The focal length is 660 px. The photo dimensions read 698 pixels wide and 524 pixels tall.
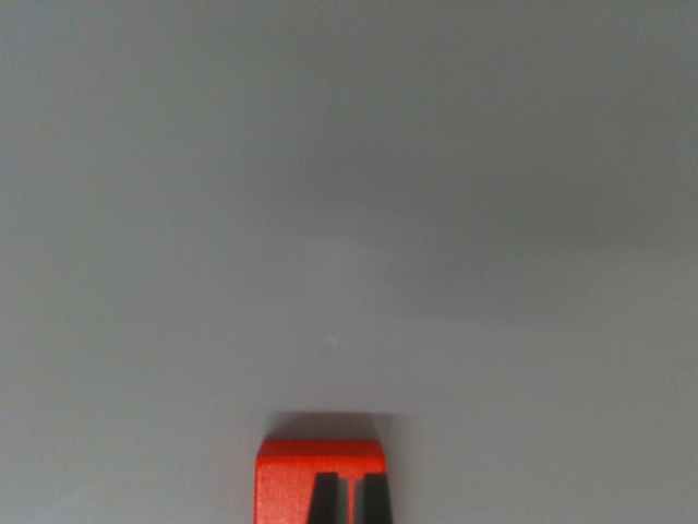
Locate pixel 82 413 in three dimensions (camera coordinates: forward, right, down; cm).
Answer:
(24.3, -9.8, 5.2)

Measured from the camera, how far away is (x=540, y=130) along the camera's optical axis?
247 millimetres

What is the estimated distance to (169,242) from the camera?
0.797 ft

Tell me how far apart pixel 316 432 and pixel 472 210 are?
0.331 ft

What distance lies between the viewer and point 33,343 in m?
0.24

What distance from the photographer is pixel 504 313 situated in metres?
0.25

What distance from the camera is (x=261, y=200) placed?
0.800 ft

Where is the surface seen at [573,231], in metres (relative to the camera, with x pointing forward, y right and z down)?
(0.249, 0.082, -0.014)

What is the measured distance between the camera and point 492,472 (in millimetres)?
250

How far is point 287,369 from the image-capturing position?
246 millimetres

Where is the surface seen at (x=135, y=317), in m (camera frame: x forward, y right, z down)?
(0.243, -0.079, 0.017)

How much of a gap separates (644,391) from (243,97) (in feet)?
0.60

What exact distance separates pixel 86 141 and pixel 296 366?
11.0 cm

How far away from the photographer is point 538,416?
9.86 inches

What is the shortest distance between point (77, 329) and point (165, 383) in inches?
1.44

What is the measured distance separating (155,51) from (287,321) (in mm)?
107

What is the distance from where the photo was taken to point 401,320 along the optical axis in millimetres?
248

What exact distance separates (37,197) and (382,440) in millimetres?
152
